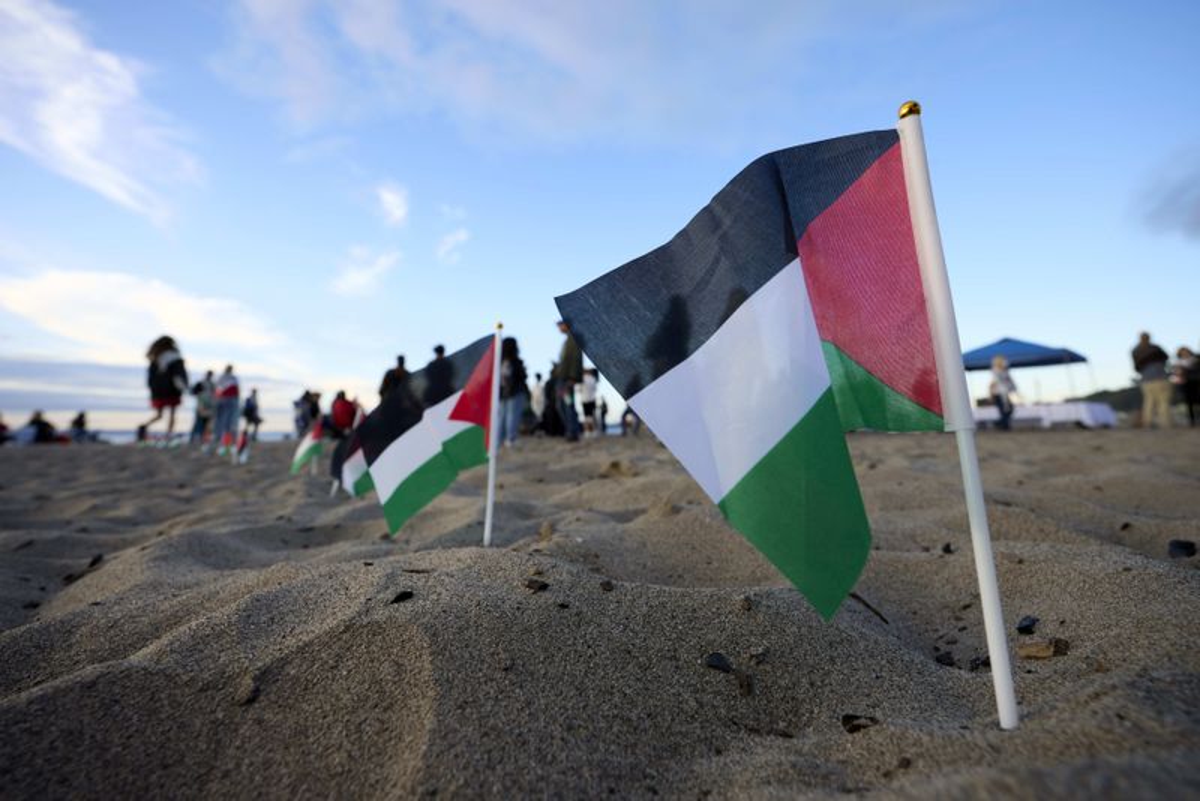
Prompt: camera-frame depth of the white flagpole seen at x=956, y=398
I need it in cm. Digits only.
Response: 32.8

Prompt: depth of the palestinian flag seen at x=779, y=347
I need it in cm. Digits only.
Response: 36.1

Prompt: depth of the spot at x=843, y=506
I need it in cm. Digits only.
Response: 34.5

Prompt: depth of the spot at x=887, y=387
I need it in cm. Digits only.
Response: 35.3

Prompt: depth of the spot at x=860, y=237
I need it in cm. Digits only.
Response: 35.7

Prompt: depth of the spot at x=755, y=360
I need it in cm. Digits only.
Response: 36.6

